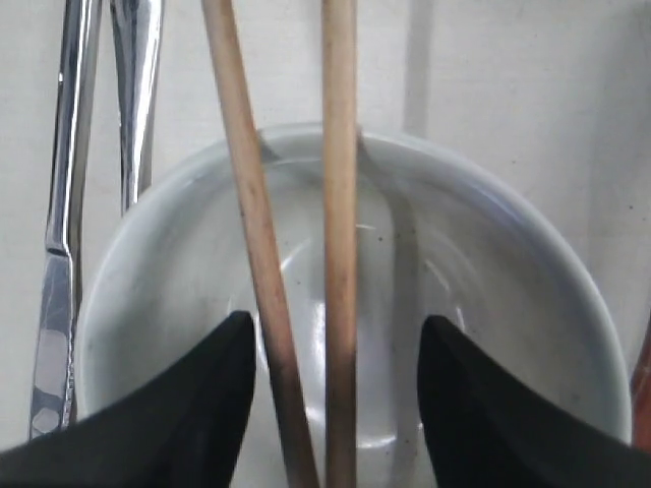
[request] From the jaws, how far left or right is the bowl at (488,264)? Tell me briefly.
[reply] Something like 0.044m right.
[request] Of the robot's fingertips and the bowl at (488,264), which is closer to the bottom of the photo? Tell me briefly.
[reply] The robot's fingertips are closer to the bottom edge than the bowl at (488,264).
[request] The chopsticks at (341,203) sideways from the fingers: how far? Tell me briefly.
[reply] From here, 0.002m right.
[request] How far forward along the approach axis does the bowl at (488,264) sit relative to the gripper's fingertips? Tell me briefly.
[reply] Looks like 0.025m.
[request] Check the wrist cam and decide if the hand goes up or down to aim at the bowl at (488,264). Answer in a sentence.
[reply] Nudge it up.
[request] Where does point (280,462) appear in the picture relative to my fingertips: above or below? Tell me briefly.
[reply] In the picture, point (280,462) is below the fingertips.
